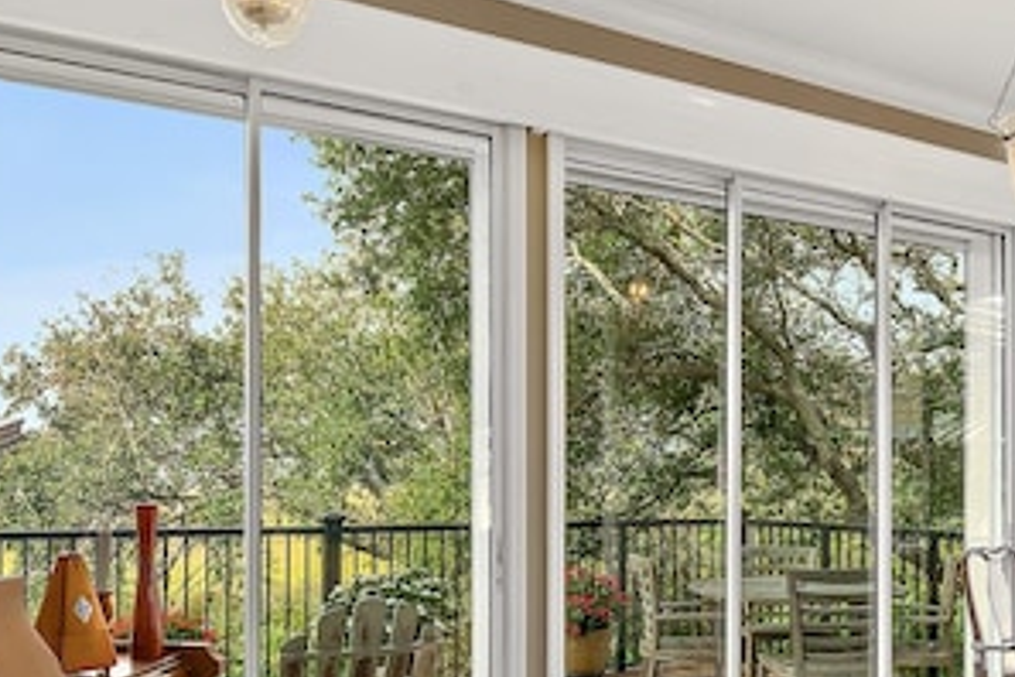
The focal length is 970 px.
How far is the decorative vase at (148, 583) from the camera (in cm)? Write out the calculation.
Opposite edges: (147, 501), (147, 664)
Real size ≈ 31.7 cm
Apparent size = 664 − 501 = 163 px
Distance = focal length × real size ÷ apparent size = 970 × 31.7 ÷ 163 = 188.6 cm
